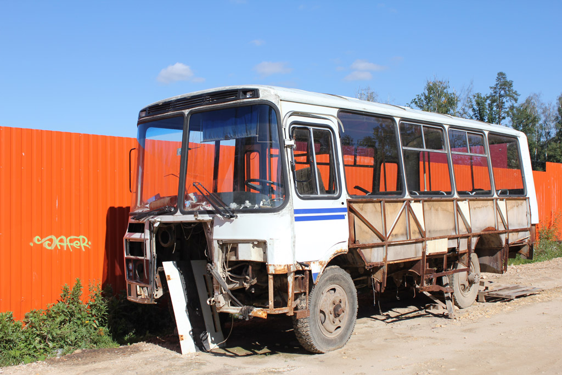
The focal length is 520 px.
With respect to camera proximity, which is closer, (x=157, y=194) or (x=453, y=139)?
(x=157, y=194)

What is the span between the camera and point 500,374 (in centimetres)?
540

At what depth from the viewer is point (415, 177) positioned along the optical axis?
26.0ft

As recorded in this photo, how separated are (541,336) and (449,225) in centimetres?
213

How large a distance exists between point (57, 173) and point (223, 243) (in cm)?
307

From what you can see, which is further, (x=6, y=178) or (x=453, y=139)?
(x=453, y=139)

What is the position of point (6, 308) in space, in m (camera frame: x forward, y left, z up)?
(6.77, 3.60, -1.58)

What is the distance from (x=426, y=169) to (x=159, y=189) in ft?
13.9

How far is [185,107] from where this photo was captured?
257 inches

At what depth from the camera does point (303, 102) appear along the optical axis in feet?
20.2

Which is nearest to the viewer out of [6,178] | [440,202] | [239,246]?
[239,246]

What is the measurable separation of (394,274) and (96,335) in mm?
4496

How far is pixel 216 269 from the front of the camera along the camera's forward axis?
19.5 ft

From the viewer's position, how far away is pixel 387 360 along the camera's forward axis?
6078 millimetres

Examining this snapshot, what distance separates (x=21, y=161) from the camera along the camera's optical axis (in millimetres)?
7062

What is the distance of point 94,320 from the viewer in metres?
7.32

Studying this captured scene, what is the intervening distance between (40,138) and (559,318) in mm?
8280

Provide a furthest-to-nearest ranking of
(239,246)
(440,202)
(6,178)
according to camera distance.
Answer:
1. (440,202)
2. (6,178)
3. (239,246)

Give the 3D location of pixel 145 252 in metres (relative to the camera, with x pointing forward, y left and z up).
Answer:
(6.50, 1.70, -0.82)

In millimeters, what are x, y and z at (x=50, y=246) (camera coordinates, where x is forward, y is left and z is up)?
(7293, 3252, -837)

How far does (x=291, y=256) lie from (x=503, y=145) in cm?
650

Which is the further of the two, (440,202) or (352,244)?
(440,202)

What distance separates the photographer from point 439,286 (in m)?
8.45
